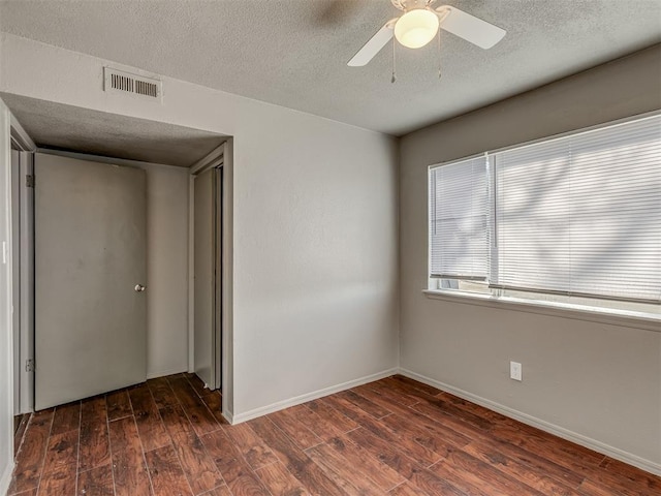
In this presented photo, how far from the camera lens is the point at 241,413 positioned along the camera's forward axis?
2551 mm

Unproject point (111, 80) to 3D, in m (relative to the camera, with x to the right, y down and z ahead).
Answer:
(-1.32, -1.01, 2.06)

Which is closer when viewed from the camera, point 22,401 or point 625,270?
point 625,270

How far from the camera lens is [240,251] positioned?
2.56 metres

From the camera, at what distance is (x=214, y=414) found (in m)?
2.64

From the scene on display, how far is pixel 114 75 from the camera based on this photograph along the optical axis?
2066mm

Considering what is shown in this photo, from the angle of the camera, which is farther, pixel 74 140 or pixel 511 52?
pixel 74 140

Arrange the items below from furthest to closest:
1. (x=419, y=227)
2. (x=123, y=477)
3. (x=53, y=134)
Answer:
(x=419, y=227) > (x=53, y=134) > (x=123, y=477)

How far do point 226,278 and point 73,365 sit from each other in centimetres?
152

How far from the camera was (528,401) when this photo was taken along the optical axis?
2.47 meters

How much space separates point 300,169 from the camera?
9.34 ft

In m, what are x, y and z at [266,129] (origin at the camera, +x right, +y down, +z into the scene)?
(-0.50, -0.92, 2.67)

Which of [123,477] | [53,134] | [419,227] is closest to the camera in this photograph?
[123,477]

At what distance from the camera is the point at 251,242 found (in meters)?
2.61

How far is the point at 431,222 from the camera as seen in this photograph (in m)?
3.21

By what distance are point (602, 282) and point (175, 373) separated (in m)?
3.73

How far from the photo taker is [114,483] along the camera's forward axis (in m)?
1.86

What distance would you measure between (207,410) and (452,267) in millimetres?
2363

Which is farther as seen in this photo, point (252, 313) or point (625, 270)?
point (252, 313)

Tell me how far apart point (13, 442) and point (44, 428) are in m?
0.28

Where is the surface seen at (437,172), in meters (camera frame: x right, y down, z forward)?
(0.99, -0.70, 3.18)

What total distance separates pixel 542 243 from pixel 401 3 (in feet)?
6.04

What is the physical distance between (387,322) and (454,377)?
2.57ft
